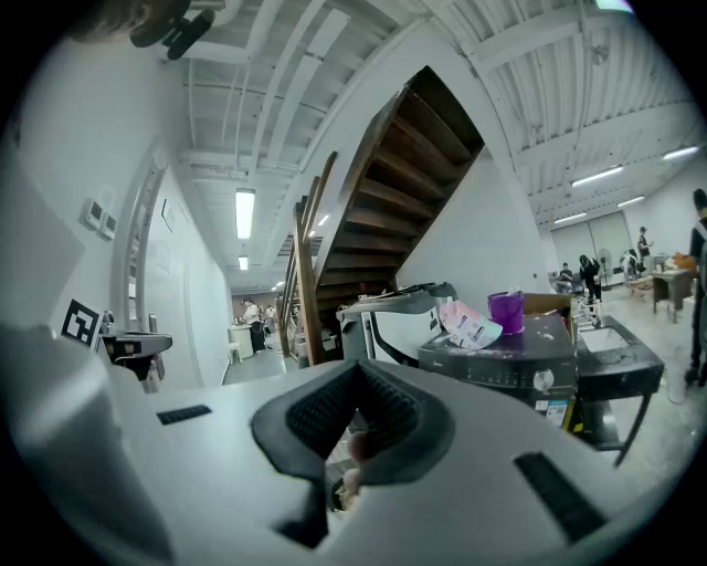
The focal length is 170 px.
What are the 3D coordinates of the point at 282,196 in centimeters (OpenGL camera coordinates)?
(-106.8, 112.8, -200.8)

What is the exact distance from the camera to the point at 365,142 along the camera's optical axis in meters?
1.00

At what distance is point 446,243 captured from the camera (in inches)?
71.36

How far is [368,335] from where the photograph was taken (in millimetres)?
1035

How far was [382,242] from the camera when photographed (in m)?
1.88

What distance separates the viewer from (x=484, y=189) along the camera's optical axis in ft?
4.66

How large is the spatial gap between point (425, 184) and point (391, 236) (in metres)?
0.71

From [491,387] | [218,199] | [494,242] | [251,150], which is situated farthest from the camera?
[218,199]

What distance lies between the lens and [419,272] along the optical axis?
83.83 inches

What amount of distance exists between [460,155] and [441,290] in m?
1.43

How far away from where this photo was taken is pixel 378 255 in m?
2.11

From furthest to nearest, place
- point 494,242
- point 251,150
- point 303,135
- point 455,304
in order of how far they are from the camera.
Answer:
point 494,242 > point 303,135 > point 251,150 > point 455,304

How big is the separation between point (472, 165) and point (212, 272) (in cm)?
446.5

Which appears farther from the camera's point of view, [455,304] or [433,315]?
[433,315]

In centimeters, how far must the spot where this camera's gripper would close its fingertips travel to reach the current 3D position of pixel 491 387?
60.6

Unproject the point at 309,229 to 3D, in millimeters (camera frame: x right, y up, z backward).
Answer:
(-548, 536, -1717)

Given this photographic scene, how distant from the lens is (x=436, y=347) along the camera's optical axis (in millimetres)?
633

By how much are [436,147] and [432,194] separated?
48.4 cm

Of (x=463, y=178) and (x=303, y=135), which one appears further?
(x=463, y=178)

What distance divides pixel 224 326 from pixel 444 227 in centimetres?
465.9

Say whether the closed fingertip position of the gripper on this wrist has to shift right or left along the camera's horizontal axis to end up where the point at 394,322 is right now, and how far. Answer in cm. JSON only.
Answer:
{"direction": "right", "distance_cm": 20.7}

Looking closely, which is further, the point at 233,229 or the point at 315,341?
the point at 233,229

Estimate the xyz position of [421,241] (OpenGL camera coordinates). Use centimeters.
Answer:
(79.2, 48.4, -205.7)

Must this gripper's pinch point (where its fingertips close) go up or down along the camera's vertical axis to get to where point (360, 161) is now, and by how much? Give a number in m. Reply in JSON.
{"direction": "up", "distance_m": 0.897}

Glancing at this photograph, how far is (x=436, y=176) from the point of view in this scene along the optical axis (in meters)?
1.51

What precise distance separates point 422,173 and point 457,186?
538 millimetres

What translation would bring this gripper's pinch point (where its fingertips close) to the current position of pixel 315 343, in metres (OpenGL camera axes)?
(-0.484, -0.651, -1.602)
